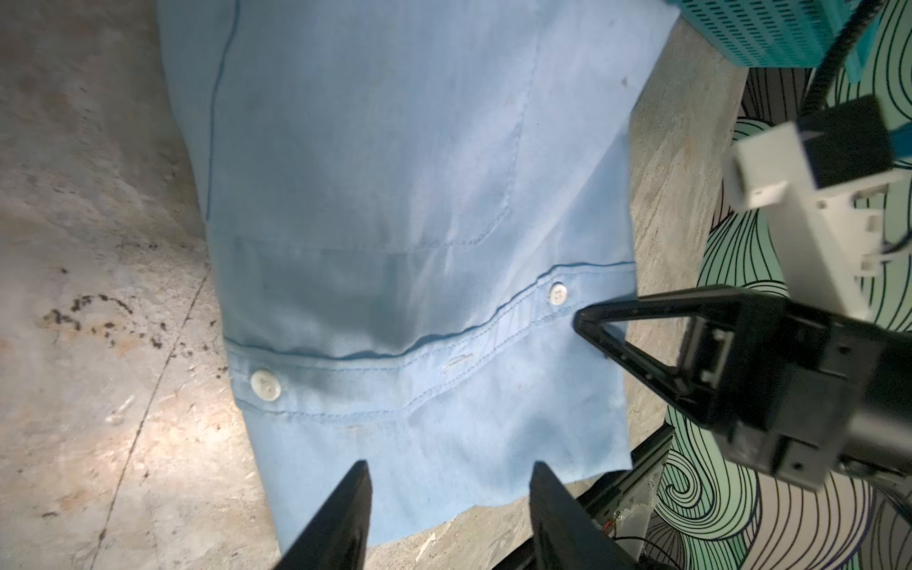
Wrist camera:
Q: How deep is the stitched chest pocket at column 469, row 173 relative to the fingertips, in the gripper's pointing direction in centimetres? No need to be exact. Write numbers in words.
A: six centimetres
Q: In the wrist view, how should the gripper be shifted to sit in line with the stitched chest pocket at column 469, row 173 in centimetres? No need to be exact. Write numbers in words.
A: one centimetre right, then seven centimetres up
